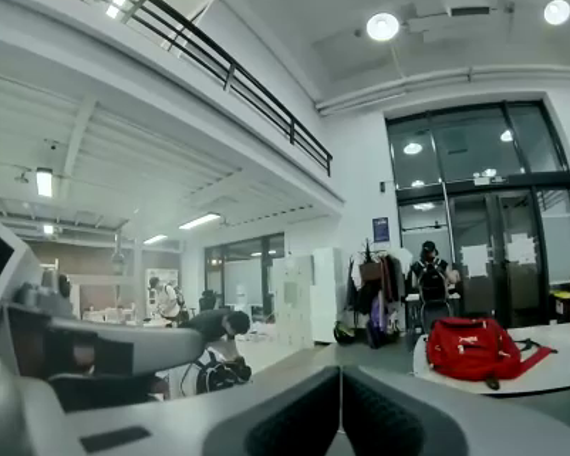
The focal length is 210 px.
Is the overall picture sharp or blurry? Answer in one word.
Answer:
Blurry
Let me know the depth of the spot at pixel (329, 212). [feet]
Answer:
12.9 feet.
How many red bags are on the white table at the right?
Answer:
Just one
How far does the camera sit from the red backpack at pixel (476, 348), in feet?
Answer:
1.6 feet.
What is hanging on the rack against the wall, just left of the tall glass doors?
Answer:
Clothes are hanging on the rack.
Which is nearer to us in this shot, the spot at pixel (474, 242) or the spot at pixel (370, 168)?
Answer:
The spot at pixel (474, 242).
